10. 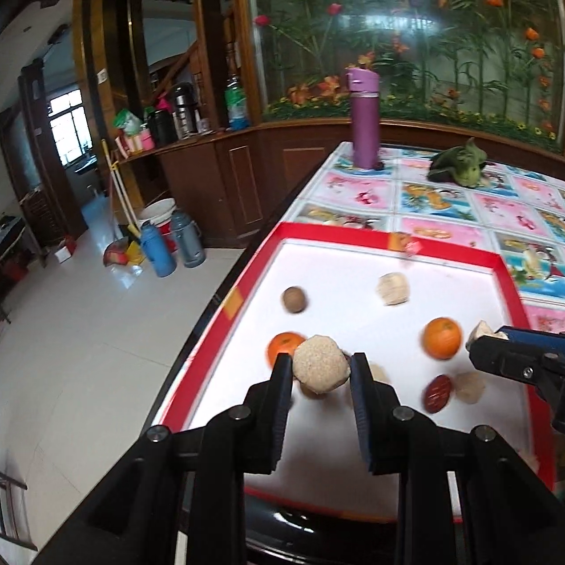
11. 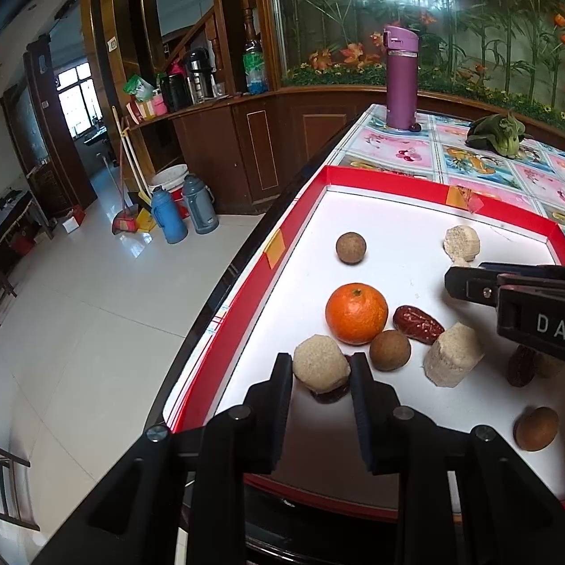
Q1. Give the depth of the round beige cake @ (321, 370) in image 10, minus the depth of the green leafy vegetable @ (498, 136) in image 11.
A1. -9.8 inches.

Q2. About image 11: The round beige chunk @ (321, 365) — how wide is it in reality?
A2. ~0.9 inches.

